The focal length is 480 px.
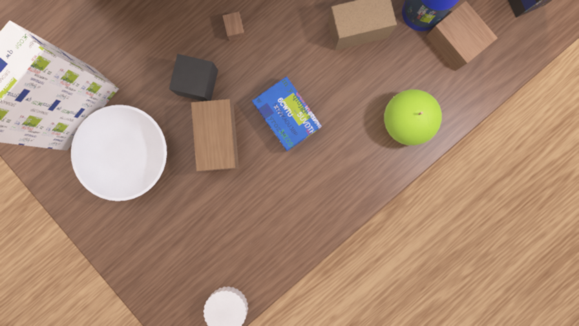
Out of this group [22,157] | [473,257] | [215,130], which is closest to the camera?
[215,130]

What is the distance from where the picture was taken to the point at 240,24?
0.557 m

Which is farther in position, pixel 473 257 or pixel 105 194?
pixel 473 257

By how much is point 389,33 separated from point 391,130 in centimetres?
11.7

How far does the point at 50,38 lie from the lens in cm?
57.8

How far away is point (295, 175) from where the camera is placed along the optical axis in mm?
571

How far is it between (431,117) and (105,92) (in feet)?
1.210

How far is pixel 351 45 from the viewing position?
57.0 cm

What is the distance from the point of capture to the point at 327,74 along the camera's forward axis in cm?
57.5

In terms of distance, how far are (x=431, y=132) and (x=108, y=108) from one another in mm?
365

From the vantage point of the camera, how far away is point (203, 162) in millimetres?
535

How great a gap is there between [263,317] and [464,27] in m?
1.161

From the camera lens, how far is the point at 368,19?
52.5cm

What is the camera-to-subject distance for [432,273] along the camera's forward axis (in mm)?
1474

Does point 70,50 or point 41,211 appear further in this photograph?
point 41,211

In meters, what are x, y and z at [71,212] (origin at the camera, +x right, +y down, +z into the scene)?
(-0.261, 0.059, 0.571)

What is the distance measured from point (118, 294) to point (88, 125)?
202 mm

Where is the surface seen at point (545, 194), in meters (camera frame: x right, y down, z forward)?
(0.791, 0.097, 1.480)

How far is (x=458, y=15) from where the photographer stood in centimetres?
53.5

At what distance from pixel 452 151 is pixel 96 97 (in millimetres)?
1191

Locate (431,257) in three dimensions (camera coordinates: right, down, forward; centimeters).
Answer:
(43.8, 29.2, 147.5)

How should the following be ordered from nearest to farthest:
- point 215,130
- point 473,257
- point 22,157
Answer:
point 215,130 < point 22,157 < point 473,257
